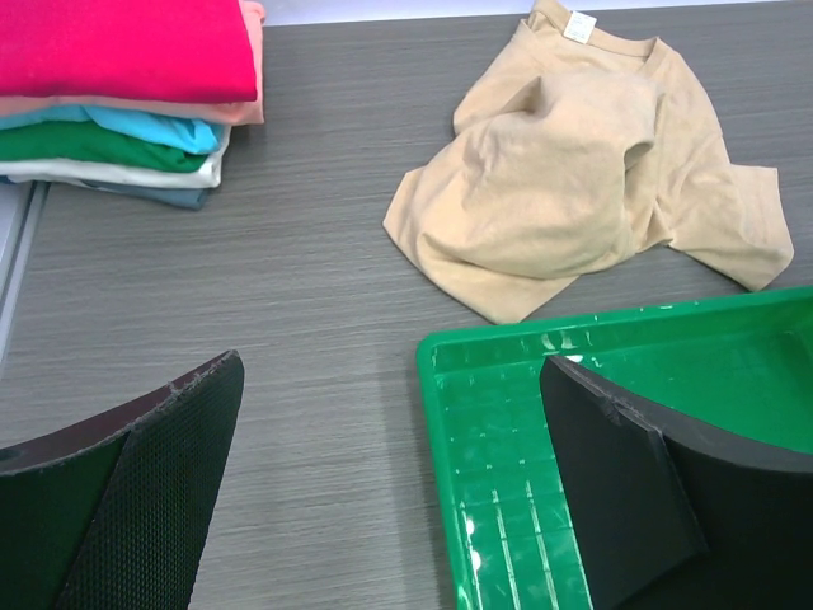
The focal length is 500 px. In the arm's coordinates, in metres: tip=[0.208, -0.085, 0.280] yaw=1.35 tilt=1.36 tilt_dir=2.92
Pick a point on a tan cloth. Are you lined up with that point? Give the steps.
Tan cloth: at (586, 159)
Where the gripper would land if lowered straight down: (395, 491)
Offset right in the image ≈ 0.159 m
Offset up in the image ≈ 0.254 m
Image right, in the arm's axes = (cos(yaw), sin(yaw)) = (cos(1.35), sin(1.35)) = (0.219, 0.976)
Image up, in the arm's axes = (-sin(yaw), cos(yaw)) = (-0.976, 0.219)
Move = offset right * image right + offset up * image up = 0.159 * (0.219, 0.976) + 0.254 * (-0.976, 0.219) = (-0.213, 0.211) m
Target = tip + move = (0.208, -0.085) + (-0.213, 0.211) = (-0.005, 0.126) m
Distance to move = sqrt((-0.213)^2 + 0.211^2) = 0.300 m
Lined up (within 0.02 m)? 0.300 >= 0.02, so no
